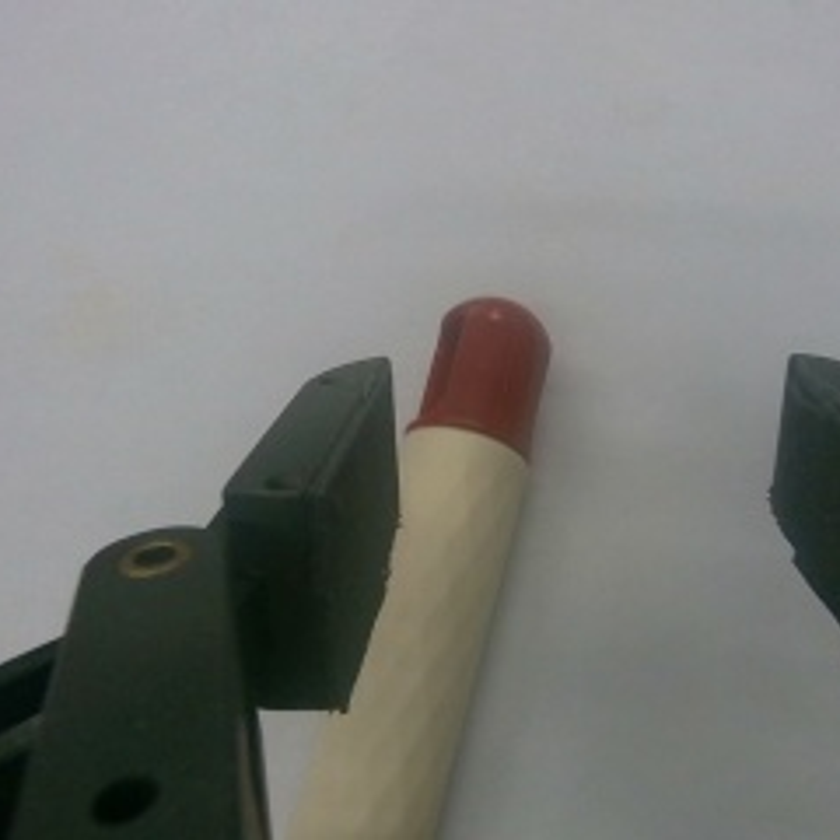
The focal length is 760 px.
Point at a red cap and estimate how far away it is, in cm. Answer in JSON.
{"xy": [488, 372], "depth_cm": 14.0}
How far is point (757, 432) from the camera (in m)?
0.152
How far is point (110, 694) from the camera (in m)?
0.055
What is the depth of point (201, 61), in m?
0.221
